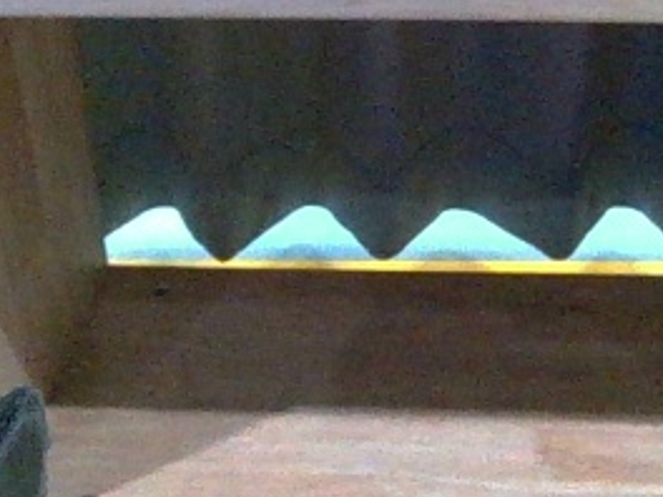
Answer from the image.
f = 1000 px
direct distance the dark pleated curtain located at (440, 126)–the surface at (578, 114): 11.2 centimeters.
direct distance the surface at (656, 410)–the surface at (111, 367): 39.3 centimeters.
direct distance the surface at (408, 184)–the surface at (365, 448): 25.0 centimeters.
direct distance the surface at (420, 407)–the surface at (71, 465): 23.8 centimeters.
